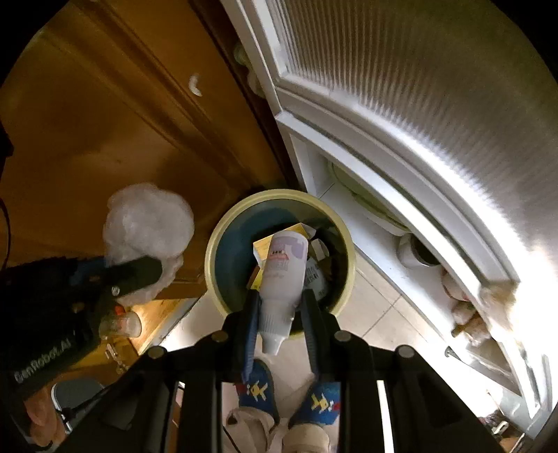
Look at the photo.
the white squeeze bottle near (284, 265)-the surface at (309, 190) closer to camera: The white squeeze bottle near (284, 265)
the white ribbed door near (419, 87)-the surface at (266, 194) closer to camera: The white ribbed door near (419, 87)
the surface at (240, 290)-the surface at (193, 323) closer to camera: The surface at (240, 290)
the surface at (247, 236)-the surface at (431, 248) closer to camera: The surface at (431, 248)
